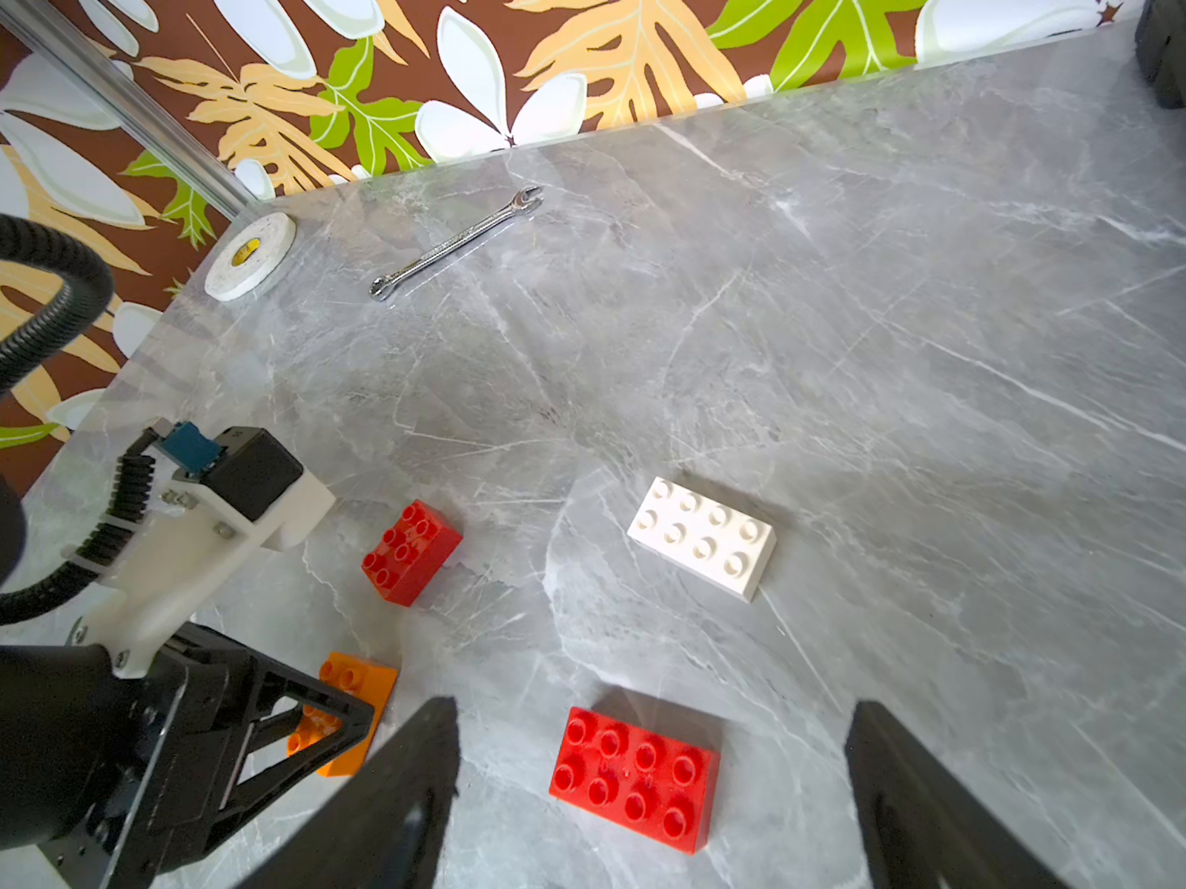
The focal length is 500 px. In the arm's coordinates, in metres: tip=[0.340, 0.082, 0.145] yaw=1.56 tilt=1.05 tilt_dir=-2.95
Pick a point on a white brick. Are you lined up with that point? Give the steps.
White brick: pixel (703, 535)
Where the gripper would land if lowered straight down: (767, 753)
Error right in the picture: about -0.017 m
Error up in the picture: about 0.082 m
Picture right, in the arm's axes = (cos(yaw), sin(yaw)) = (cos(1.56), sin(1.56)) = (0.011, 1.000)
Picture up, in the arm's axes = (-sin(yaw), cos(yaw)) = (-1.000, 0.011)
Move = error right * picture right + error up * picture up = -0.017 * (0.011, 1.000) + 0.082 * (-1.000, 0.011) = (-0.082, -0.016) m
New position = tip + move = (0.340, 0.082) + (-0.082, -0.016) = (0.258, 0.066) m
Distance to move = sqrt((-0.082)^2 + (-0.016)^2) = 0.084 m
Lined up (within 0.02 m)? 0.084 >= 0.02, so no
